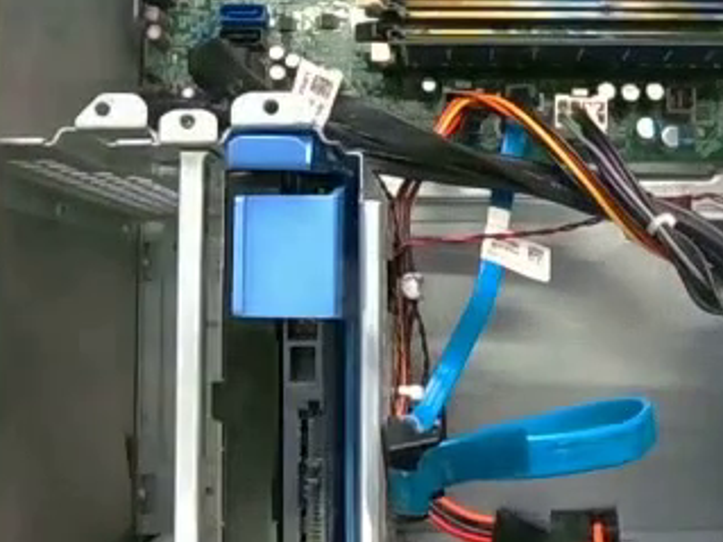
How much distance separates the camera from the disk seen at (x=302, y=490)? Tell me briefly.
The depth is 19.8 cm.
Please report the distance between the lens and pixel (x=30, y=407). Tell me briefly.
25.4 cm from the camera.
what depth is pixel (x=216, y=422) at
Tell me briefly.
Close to 20.1 cm.
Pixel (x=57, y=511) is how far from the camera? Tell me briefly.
Around 26.7 cm.
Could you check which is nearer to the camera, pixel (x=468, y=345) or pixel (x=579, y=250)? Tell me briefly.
Pixel (x=468, y=345), I think.
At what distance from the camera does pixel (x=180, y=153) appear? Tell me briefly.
Somewhere near 20.8 cm.
